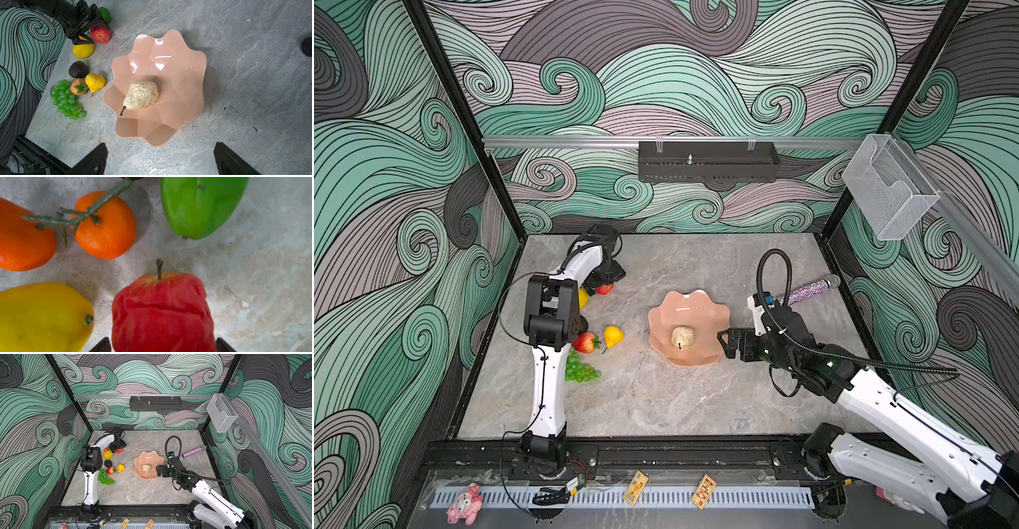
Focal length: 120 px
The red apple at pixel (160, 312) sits 0.048 m from the gripper's fingertips.
